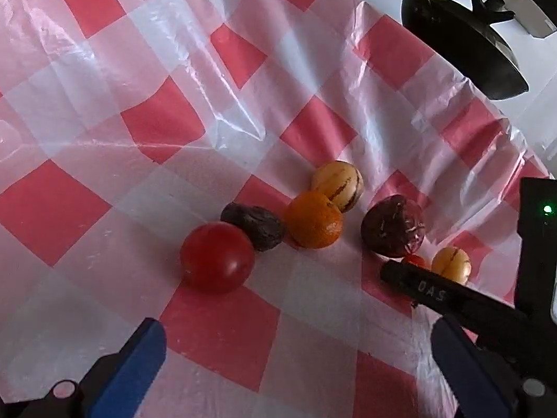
[request] How far off is the dark fruit near <264, 229> from whoever took this picture?
[reply] roughly 7.1 in
[request] Jaw opening for the tomato near <217, 255>?
[reply] roughly 1.5 in
[request] The orange near <311, 217> width?
[reply] roughly 1.6 in
[request] Find the depth of the tomato near <217, 255>.
[reply] roughly 5.8 in
